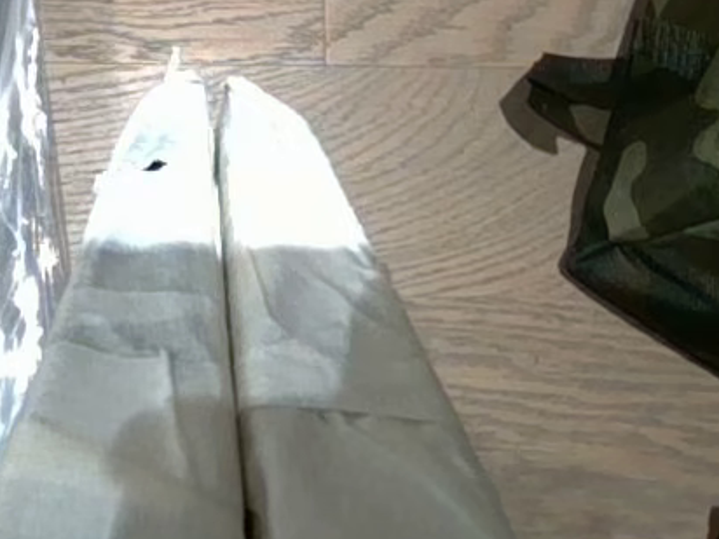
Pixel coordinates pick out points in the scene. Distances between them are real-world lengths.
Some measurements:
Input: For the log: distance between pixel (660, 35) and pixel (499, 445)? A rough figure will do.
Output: They're about 24 cm apart.
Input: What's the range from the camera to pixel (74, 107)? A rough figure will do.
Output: 63 cm or so.
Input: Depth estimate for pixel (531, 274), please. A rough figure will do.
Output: It's about 68 cm away.
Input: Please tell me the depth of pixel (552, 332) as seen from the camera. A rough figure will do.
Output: 68 cm or so.
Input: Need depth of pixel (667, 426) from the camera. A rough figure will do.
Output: Depth: 69 cm.
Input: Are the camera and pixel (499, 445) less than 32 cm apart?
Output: no
